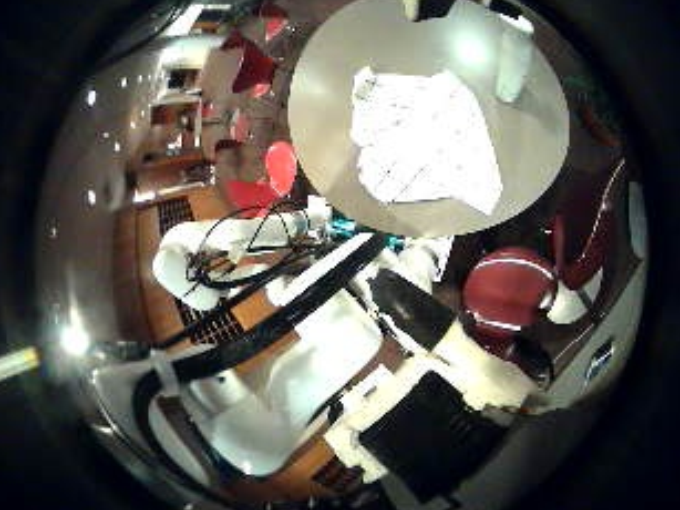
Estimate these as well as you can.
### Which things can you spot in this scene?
Round table, white cloth, robot arms, black cables, red chairs

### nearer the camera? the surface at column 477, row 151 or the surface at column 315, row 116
the surface at column 477, row 151

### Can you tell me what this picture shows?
A fisheye view shows white robot arms with black cables beside a round table that has a rumpled white cloth on it, with red chairs around the room.

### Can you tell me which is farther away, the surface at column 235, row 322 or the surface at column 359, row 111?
the surface at column 235, row 322

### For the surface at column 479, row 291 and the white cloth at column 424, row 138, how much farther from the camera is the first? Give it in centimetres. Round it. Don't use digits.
thirty-five centimetres

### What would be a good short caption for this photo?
Robot arms beside a round table

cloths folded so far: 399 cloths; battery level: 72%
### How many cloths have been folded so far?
399 cloths

